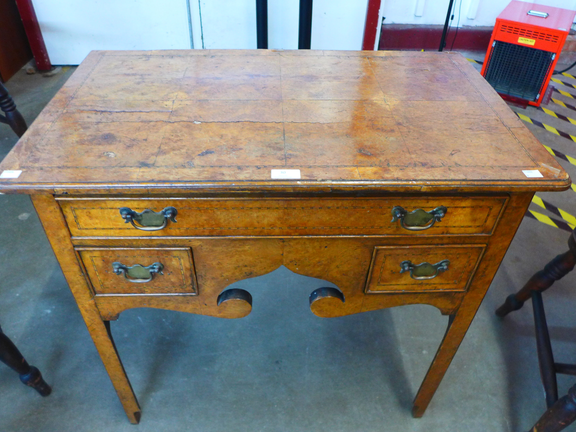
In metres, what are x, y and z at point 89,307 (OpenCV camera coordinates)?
(-0.63, 0.29, 1.34)

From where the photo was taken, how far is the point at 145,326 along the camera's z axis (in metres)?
2.06

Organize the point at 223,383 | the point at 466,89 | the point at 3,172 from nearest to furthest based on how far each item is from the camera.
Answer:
the point at 3,172 < the point at 466,89 < the point at 223,383

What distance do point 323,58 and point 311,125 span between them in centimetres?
59

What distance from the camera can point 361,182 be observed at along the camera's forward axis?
3.53 ft

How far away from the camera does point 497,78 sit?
3890mm

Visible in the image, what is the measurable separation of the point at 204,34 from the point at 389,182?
3543 millimetres

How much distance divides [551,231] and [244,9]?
10.1ft

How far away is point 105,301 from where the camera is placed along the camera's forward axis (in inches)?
52.5

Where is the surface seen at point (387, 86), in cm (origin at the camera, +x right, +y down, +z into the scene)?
(37, -48, 156)

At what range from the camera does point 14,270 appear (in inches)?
89.2

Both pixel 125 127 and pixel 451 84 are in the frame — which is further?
pixel 451 84

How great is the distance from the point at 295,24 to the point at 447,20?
1331mm

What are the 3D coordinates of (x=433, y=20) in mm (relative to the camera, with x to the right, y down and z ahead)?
(1618, -2181, 4717)

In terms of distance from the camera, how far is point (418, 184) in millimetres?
1077

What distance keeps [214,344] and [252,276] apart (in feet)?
2.67

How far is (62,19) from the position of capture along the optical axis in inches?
153

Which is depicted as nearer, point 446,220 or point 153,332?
point 446,220

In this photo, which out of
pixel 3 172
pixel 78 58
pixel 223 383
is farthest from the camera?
pixel 78 58

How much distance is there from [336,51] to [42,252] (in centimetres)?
192

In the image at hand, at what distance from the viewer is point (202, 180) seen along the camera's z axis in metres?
1.06

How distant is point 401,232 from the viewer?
3.98 feet
